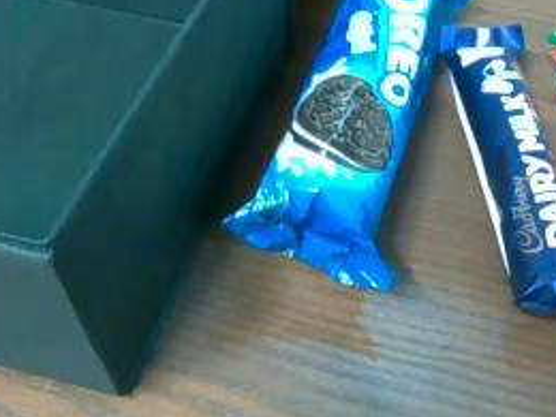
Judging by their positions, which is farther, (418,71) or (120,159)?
(418,71)

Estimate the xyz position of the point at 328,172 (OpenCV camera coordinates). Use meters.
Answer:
(0.017, -0.012, 0.225)

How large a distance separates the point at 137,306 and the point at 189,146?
0.177 feet

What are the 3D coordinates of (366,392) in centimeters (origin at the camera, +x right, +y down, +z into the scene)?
(2.9, 5.9, 22.1)

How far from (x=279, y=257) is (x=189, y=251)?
0.105 ft

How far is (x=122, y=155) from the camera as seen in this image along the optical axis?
18.8 cm

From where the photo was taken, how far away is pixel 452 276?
9.72 inches

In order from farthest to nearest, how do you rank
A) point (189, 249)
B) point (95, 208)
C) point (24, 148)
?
point (24, 148)
point (189, 249)
point (95, 208)

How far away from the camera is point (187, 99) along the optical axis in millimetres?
223

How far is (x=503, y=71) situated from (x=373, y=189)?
9.5 centimetres

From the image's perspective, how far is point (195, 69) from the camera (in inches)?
8.87

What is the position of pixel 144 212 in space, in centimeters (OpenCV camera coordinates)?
(-3.8, 0.1, 21.1)

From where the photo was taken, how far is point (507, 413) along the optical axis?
0.214 metres

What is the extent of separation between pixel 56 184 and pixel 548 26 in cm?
24.2

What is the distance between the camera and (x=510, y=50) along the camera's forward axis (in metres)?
0.291

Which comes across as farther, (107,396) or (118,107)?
(118,107)

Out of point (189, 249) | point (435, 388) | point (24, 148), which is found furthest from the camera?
point (24, 148)

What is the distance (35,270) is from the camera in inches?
6.64

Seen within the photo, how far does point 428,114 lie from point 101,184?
0.544ft

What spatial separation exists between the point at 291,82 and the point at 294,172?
100 millimetres

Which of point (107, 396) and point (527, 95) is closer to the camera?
point (107, 396)

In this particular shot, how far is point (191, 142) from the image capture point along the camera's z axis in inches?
9.25

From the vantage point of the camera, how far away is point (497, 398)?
21.7 cm
